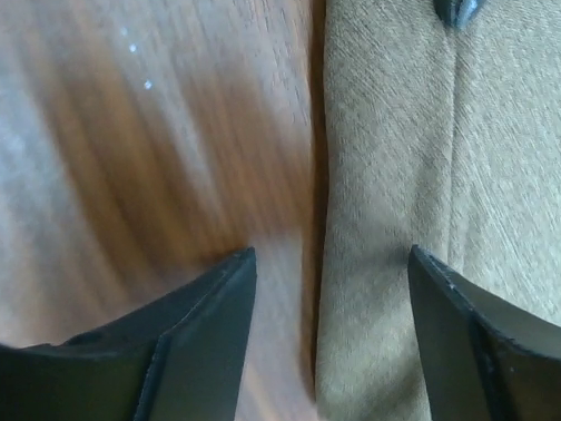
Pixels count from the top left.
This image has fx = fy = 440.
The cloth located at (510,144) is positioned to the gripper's right.
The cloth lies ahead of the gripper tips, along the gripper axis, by 61 mm.
